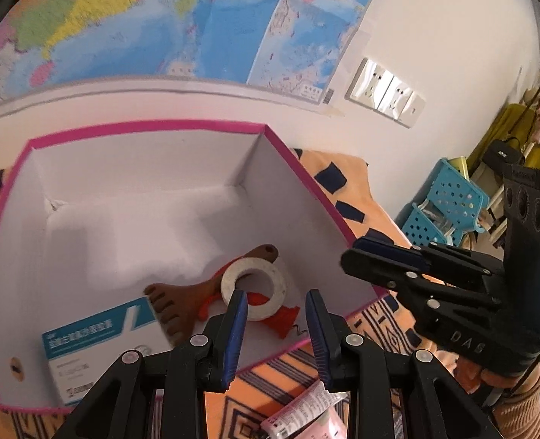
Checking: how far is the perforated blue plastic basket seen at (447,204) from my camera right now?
approximately 671 mm
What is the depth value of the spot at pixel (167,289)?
approximately 189 mm
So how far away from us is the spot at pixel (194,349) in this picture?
approximately 71 mm
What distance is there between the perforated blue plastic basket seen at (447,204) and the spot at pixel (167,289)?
approximately 888 mm
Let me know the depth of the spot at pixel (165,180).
approximately 276 mm
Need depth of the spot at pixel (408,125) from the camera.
approximately 461 mm
